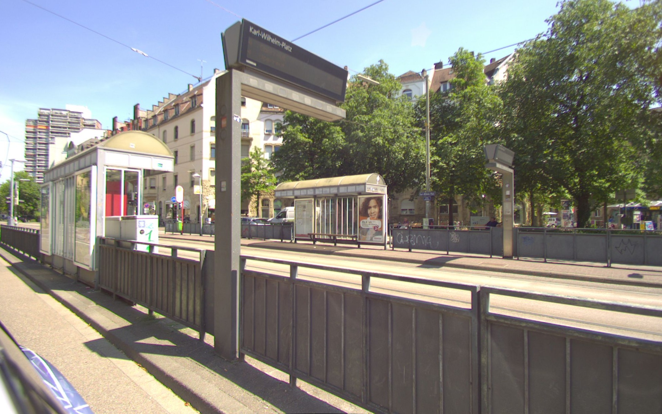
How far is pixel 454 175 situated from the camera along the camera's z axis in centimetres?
2481

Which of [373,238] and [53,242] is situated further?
[373,238]

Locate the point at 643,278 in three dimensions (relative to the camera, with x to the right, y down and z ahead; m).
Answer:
(6.58, 1.47, 7.12)

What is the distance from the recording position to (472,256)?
37.7 ft

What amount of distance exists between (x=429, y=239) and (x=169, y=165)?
8748 millimetres

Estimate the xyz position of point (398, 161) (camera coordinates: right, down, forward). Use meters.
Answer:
(4.84, -2.86, 22.82)

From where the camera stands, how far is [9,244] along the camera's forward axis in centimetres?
1465

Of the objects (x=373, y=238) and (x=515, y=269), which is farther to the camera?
(x=373, y=238)

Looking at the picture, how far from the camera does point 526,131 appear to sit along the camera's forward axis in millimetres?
20669

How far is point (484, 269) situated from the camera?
9073 millimetres

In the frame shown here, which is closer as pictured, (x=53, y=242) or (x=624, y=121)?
(x=53, y=242)

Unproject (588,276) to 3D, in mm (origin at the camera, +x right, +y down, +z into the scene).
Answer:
(5846, 1538, 7667)

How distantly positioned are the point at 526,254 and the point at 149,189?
54.3 meters

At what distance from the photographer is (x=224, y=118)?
3.33 metres

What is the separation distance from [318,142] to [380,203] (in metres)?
18.7

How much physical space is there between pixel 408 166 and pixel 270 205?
2567 centimetres

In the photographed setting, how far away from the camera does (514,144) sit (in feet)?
54.6

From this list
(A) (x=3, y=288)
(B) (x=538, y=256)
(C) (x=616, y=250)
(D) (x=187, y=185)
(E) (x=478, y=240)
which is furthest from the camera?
(D) (x=187, y=185)

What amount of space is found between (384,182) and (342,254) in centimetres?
320

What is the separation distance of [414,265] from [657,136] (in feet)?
36.9

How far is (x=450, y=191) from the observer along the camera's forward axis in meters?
25.0

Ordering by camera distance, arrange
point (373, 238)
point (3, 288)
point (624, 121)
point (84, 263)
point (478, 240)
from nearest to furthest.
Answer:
point (84, 263), point (3, 288), point (478, 240), point (373, 238), point (624, 121)

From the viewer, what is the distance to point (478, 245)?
36.3ft
